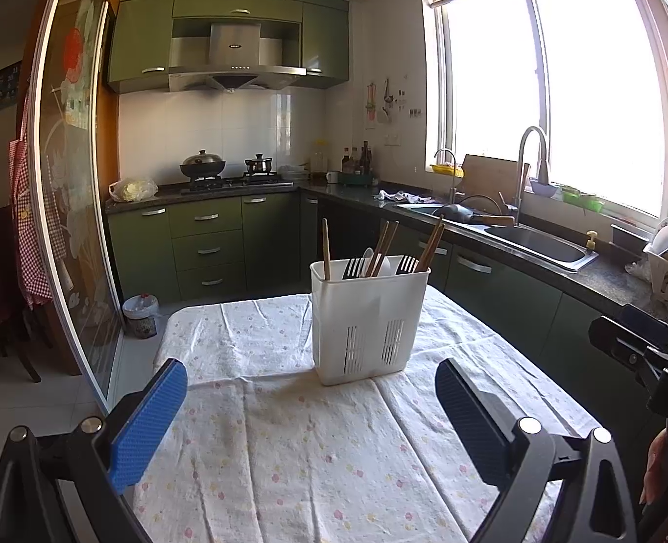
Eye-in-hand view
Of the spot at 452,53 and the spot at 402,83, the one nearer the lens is the spot at 452,53.
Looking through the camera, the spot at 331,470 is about 0.9 feet away.
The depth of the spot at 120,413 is 0.2 feet.
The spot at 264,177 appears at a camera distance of 6.8 feet.
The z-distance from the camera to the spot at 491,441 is 0.2 feet.
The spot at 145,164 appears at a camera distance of 6.1 feet.
